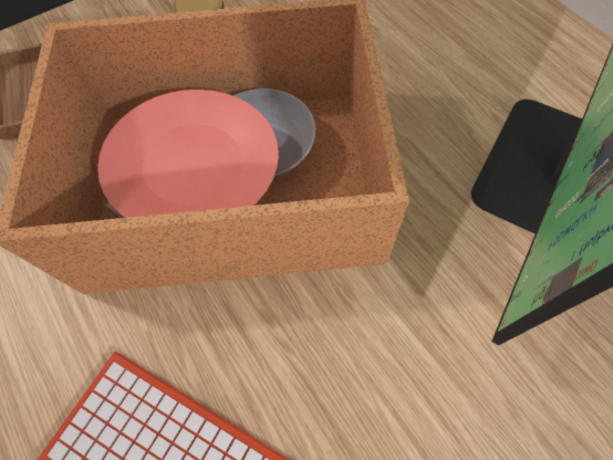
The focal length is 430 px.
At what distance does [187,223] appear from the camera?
0.418m

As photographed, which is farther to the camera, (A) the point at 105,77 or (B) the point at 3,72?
(B) the point at 3,72

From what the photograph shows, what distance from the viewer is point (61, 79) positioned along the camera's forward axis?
54.3 centimetres

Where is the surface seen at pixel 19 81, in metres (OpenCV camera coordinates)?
(-0.482, -0.250, 0.733)

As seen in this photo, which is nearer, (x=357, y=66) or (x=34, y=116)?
(x=34, y=116)

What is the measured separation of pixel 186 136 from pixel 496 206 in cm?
43.8

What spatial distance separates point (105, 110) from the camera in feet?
2.168

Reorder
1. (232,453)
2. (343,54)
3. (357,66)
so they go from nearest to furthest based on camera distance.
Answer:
1. (232,453)
2. (357,66)
3. (343,54)

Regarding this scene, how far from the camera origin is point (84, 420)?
1.601ft

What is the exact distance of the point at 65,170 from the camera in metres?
0.533

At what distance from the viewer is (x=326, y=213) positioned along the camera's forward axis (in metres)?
0.425

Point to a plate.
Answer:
[187,155]

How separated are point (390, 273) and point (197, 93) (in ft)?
1.204

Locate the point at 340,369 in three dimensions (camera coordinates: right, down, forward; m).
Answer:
(0.040, 0.167, 0.516)

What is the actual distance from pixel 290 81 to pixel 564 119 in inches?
16.58

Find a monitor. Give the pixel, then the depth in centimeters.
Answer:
(598,177), 36.7 centimeters

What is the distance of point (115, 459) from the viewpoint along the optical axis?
1.542 feet

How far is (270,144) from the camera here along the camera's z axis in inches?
22.68

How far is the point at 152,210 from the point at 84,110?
191 mm
